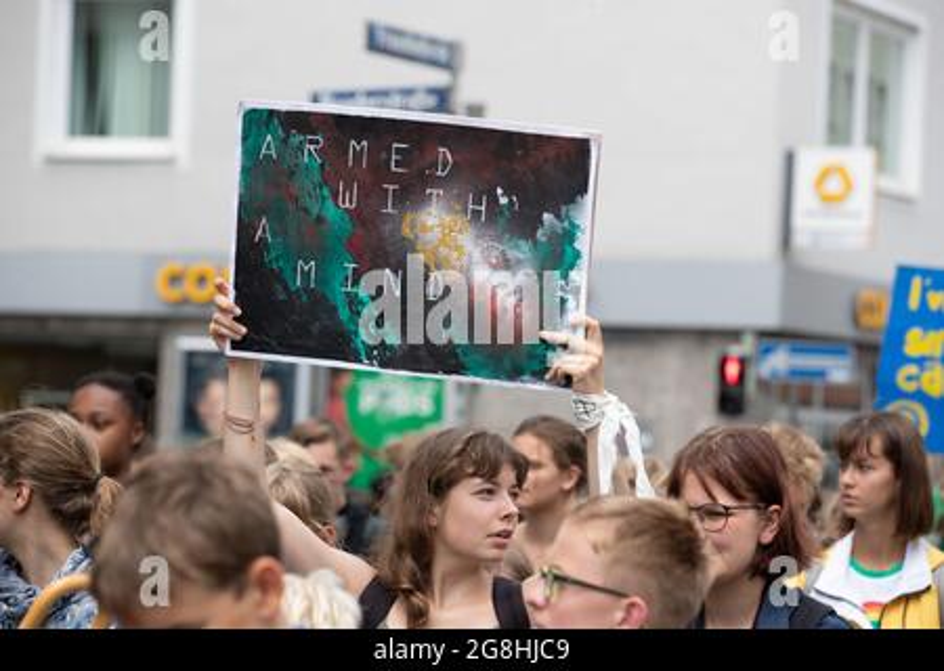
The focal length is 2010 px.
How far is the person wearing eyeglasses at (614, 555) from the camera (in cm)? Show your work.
Edges: (522, 582), (708, 582)
Physical size: about 31.9 cm
Apparent size = 708 - 522 = 186 px
Depth = focal length * physical size / apparent size = 2010 * 31.9 / 186 = 344.7 cm
